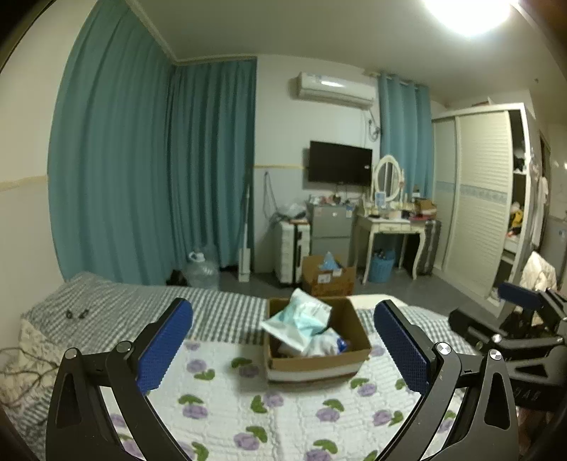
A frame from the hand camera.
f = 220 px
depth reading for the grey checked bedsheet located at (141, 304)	0.60 m
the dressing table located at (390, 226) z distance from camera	1.99 m
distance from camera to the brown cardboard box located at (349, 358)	0.38 m
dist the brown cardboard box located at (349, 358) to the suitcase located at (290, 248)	1.59 m
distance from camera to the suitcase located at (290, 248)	1.96 m
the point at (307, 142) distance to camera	2.12 m
